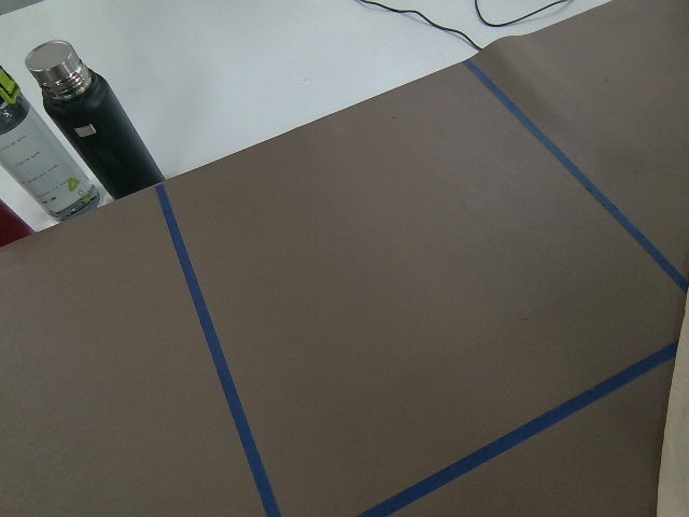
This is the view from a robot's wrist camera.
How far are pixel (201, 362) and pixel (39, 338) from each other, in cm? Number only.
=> 16.4
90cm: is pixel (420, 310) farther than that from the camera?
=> No.
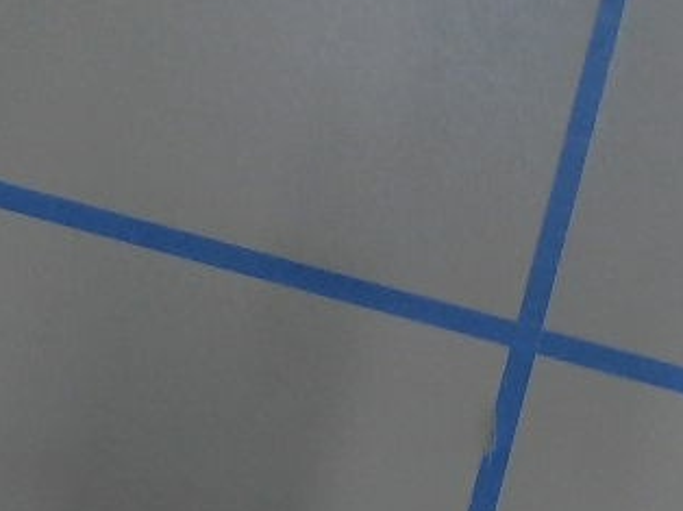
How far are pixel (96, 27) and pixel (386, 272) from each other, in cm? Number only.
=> 14.5
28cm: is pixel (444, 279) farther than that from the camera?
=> Yes.
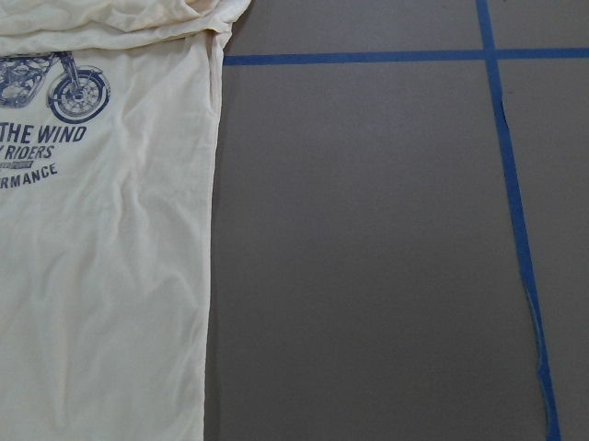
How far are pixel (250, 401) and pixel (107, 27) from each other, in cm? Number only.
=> 33.1
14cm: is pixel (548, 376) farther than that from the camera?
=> Yes.
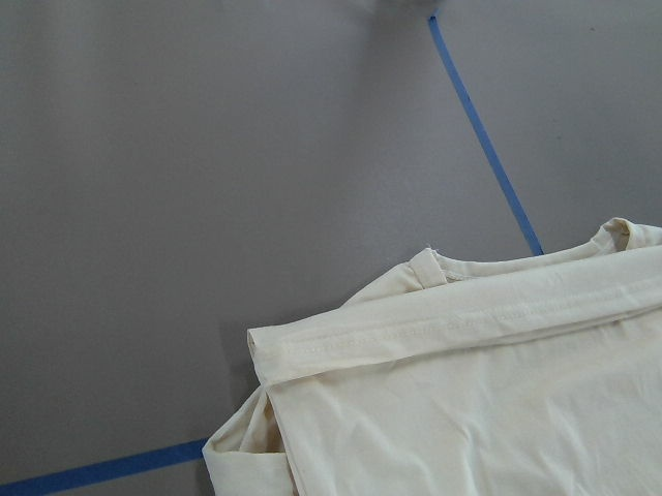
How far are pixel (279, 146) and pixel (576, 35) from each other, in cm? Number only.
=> 35.2
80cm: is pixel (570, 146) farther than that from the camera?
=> No.
